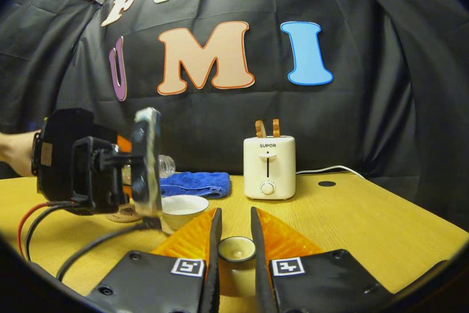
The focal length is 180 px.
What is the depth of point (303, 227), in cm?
26.4
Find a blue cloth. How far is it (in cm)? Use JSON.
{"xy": [203, 184], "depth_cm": 47.7}
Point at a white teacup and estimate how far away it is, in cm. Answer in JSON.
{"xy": [183, 207], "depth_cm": 25.8}
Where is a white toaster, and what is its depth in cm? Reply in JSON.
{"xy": [269, 152], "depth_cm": 40.3}
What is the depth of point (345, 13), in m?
0.524
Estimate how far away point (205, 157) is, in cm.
69.1
